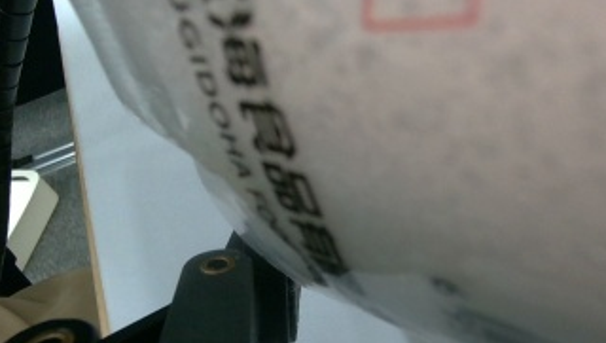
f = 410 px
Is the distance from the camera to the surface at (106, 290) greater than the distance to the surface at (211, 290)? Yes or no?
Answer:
yes
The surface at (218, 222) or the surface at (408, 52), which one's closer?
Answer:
surface at (408, 52)
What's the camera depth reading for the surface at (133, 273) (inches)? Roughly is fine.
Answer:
7
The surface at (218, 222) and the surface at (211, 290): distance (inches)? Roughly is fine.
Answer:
4
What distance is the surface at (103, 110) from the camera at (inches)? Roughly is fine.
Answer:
9
